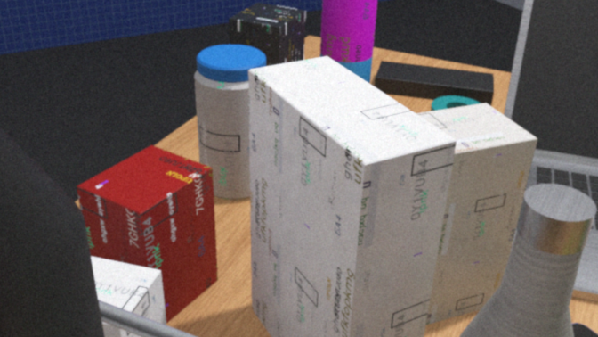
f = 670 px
The range from the camera to the bottle at (528, 314) is 296 mm.
The range from the camera to the box at (433, 82) is 930 mm.
The range from the camera to the jar at (225, 115) is 646 mm.
The range from the camera to the spot at (284, 150) is 429 mm.
